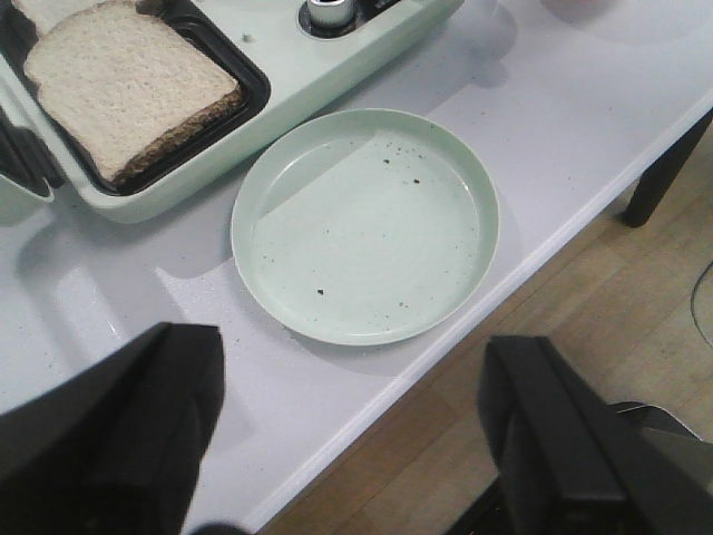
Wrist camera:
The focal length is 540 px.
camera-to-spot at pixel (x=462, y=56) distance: 46cm
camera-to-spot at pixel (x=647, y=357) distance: 107cm
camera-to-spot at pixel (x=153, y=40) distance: 39cm
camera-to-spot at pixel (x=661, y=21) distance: 46cm
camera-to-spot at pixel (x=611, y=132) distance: 41cm
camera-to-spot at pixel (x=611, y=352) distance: 109cm
